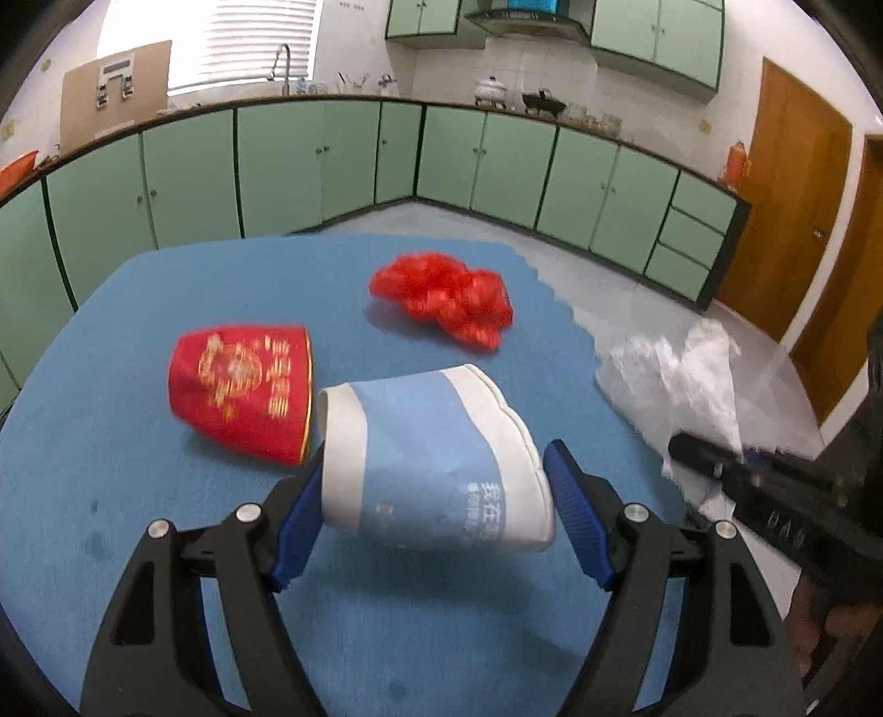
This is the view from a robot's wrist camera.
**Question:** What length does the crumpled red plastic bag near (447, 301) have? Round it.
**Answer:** Approximately 10 cm.

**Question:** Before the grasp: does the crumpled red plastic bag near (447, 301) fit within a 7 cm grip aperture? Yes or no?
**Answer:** yes

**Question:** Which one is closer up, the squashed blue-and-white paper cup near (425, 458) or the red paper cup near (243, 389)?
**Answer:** That would be the squashed blue-and-white paper cup.

